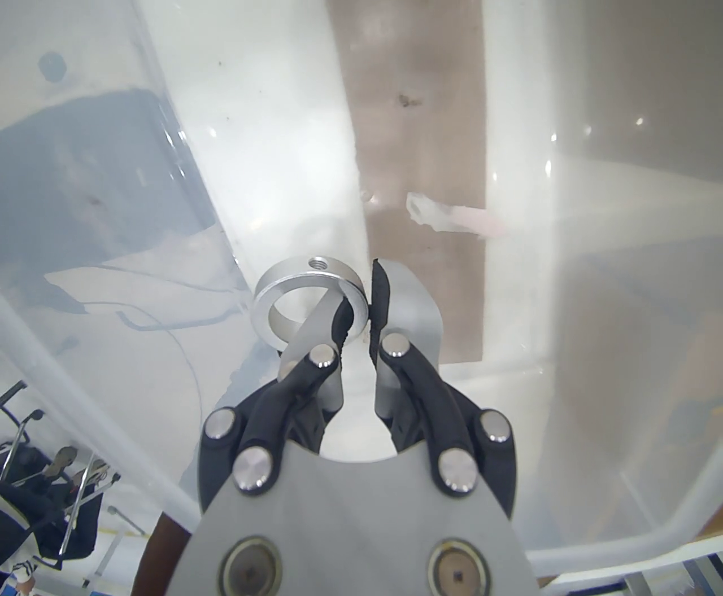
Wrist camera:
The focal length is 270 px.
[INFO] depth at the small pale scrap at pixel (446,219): 13.4 cm
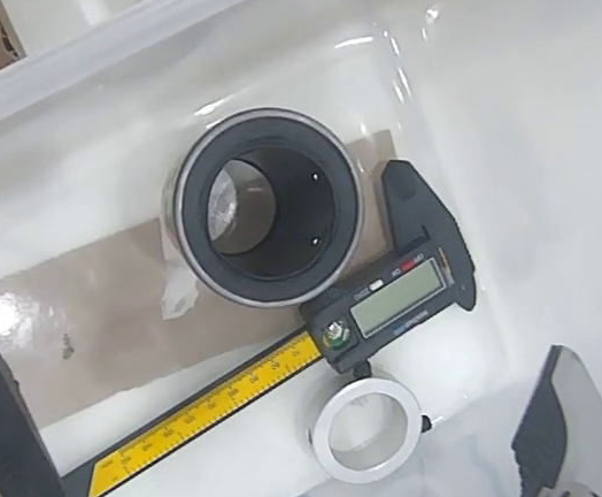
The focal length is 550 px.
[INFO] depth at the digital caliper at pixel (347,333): 21.7 cm
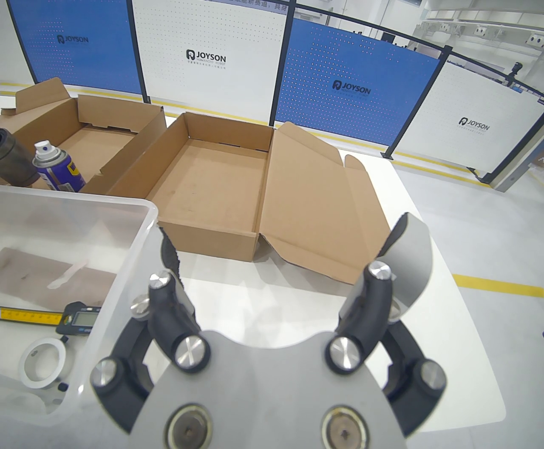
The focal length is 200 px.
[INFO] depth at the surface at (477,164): 235.4 cm
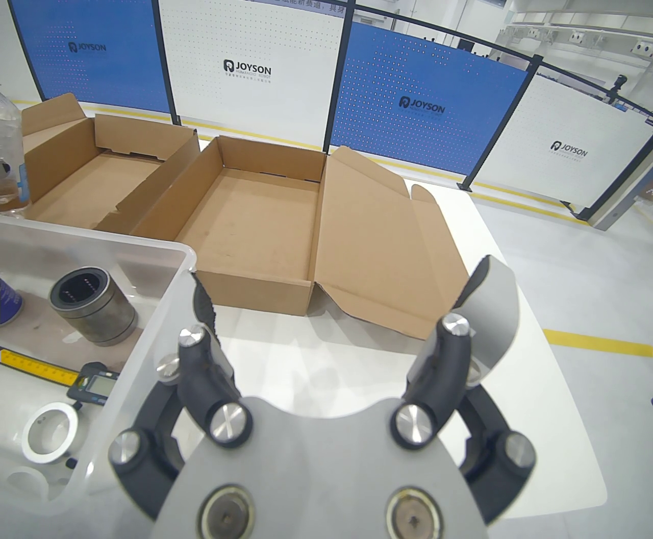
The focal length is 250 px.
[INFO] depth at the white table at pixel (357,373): 27.3 cm
